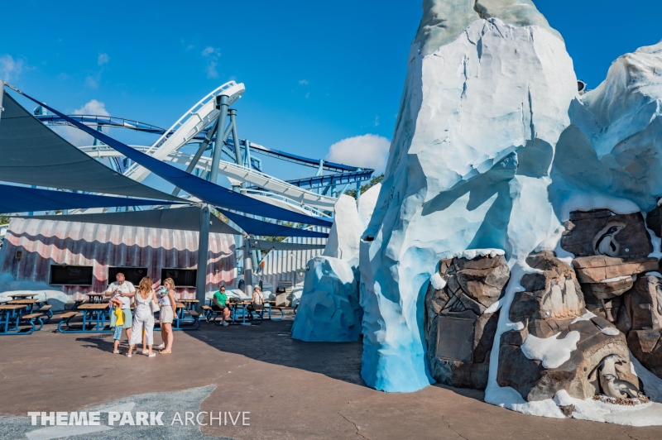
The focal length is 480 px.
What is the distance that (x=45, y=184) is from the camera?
35.1 feet

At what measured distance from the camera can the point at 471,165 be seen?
5.52 m

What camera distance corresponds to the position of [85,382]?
513 cm

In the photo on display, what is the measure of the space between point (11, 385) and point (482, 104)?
599 centimetres

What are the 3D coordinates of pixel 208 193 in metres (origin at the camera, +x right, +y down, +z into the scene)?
(-2.85, -0.61, 11.23)

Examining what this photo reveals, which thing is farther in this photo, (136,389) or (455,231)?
(455,231)

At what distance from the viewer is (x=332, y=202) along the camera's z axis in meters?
18.5

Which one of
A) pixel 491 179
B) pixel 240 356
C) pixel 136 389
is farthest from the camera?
pixel 240 356

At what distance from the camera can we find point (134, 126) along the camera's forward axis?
24562 mm

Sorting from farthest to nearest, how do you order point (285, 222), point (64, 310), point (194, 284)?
point (285, 222)
point (194, 284)
point (64, 310)

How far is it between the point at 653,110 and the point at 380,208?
3462 millimetres

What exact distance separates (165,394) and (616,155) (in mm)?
5275

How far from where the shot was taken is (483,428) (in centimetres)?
380

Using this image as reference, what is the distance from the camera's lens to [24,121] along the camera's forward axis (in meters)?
7.46

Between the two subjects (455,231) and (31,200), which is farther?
(31,200)

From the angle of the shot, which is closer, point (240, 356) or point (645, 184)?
point (645, 184)

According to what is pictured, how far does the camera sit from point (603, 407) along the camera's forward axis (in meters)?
4.05

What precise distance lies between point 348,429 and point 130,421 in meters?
1.72

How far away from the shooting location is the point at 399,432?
3727 millimetres

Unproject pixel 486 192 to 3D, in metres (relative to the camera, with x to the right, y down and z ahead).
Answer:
(1.88, -0.34, 5.82)

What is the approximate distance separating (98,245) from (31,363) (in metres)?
11.2

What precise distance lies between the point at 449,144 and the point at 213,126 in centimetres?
1181

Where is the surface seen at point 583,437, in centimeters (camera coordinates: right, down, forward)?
(186, 161, 354)
